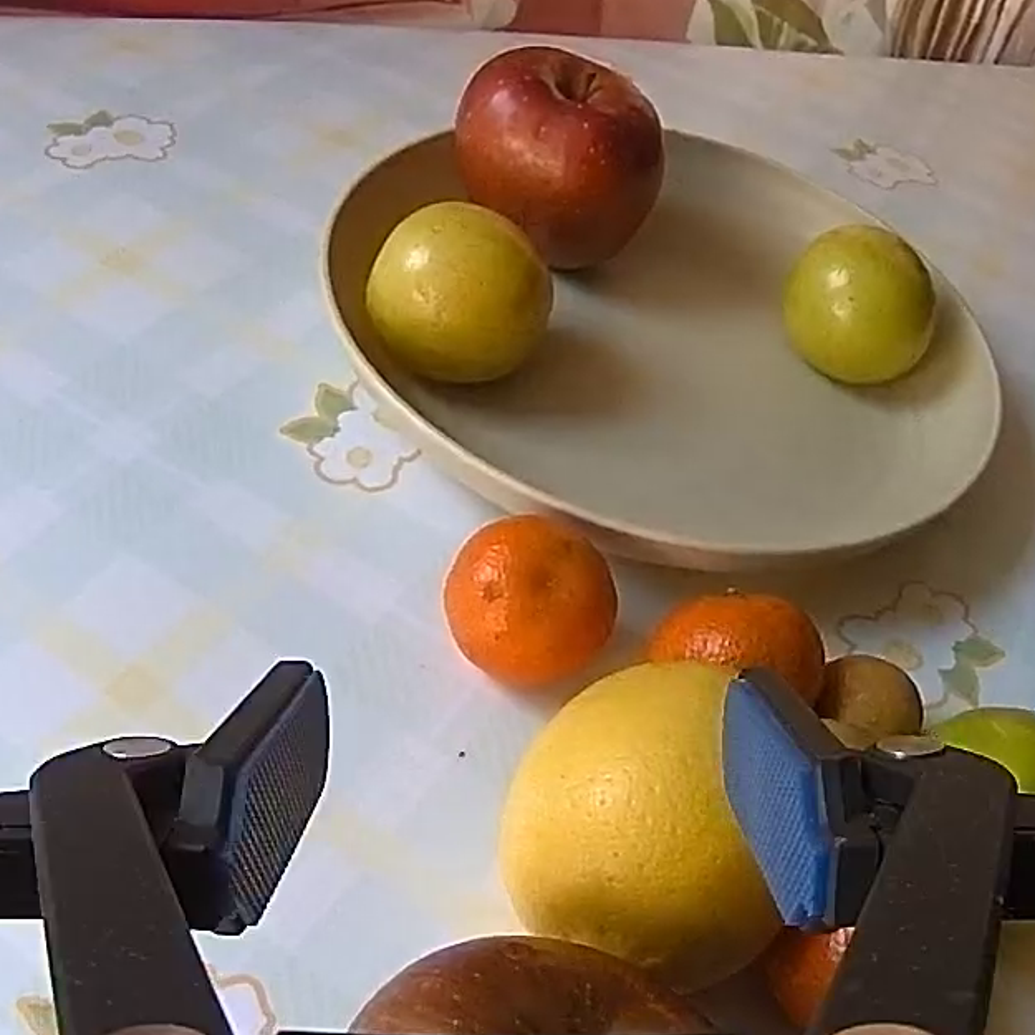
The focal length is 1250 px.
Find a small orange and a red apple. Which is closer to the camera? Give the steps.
Small orange: pixel (529, 596), depth ≈ 24.9 cm
Red apple: pixel (557, 141), depth ≈ 34.6 cm
Compare the depths: 24.9 < 34.6
Closer to the camera: small orange
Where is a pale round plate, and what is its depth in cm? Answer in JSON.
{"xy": [668, 418], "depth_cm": 33.8}
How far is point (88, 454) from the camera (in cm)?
29.2
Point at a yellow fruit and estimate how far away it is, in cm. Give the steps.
Location: (456, 284)
Endpoints: (377, 253), (542, 336)
Size in pixels = √((542 - 377)² + (336 - 253)²) = 185 px
Real size ≈ 4.6 cm
Depth = focal length · real size / size in pixels = 1250 · 4.6 / 185 = 31.1 cm
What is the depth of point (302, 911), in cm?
21.5
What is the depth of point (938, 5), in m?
0.717
